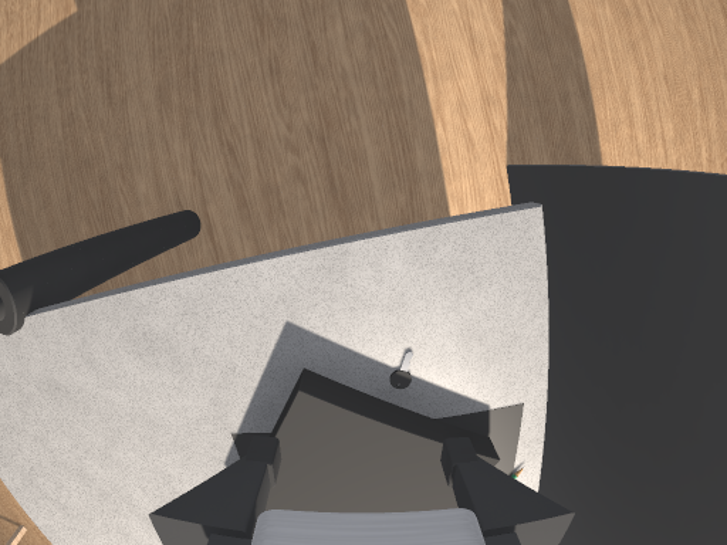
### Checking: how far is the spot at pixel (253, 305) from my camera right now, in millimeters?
374

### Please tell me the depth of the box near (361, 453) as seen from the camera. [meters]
0.373

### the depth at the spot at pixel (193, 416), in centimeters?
41.0

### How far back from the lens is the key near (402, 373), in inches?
15.6

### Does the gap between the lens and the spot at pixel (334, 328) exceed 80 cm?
Nope

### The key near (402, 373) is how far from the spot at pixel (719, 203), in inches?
17.9

